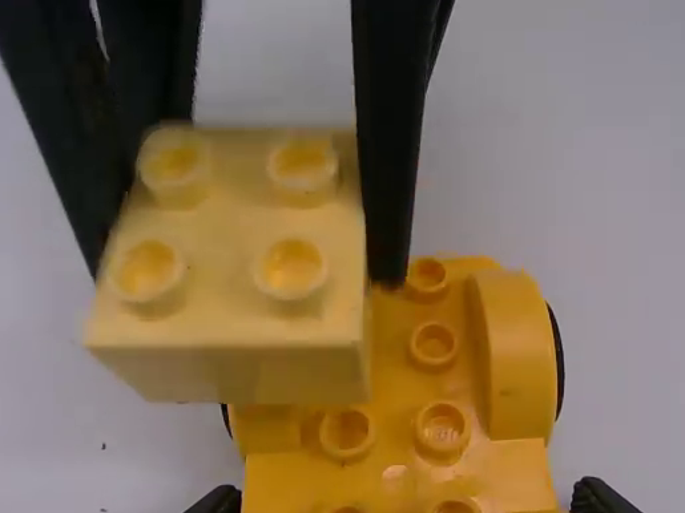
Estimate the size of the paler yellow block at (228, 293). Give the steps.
Real size ~ 3.7 cm
Edge pixels: (226, 401), (233, 130)
Apparent size = sqrt((233 - 226)**2 + (401 - 130)**2) = 271 px
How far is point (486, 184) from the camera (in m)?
0.15
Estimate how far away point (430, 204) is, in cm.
14.7
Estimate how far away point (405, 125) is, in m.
0.06
